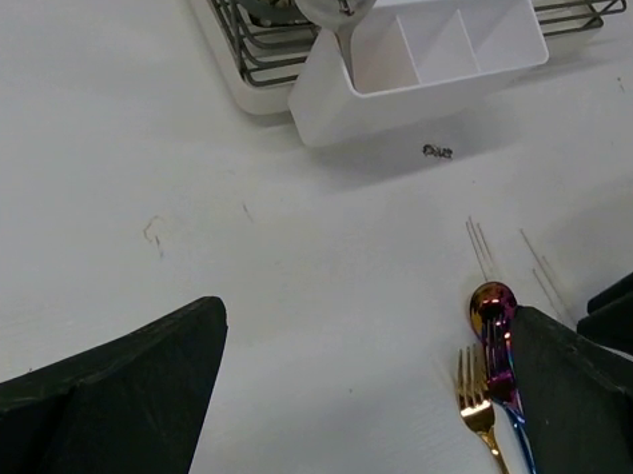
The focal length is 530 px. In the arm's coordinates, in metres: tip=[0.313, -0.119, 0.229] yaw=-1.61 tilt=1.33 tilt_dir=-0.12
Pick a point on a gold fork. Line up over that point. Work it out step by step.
Gold fork: at (473, 397)
Going straight down, the gripper lands at: (267, 412)
Offset right in the image ~ 0.147 m
Offset up in the image ~ 0.019 m
Image right, in the arm's axes = (cos(yaw), sin(yaw)) = (cos(-1.61), sin(-1.61)) = (-0.039, -0.999)
Image up, in the arm's axes = (-sin(yaw), cos(yaw)) = (0.999, -0.039)
Move = offset right * image right + offset up * image up = 0.147 * (-0.039, -0.999) + 0.019 * (0.999, -0.039) = (0.013, -0.148) m
Target = tip + move = (0.313, -0.119) + (0.013, -0.148) = (0.326, -0.267) m
Distance to move = sqrt(0.013**2 + (-0.148)**2) = 0.149 m
Lined up to begin with (within 0.02 m)? 0.149 >= 0.02, so no
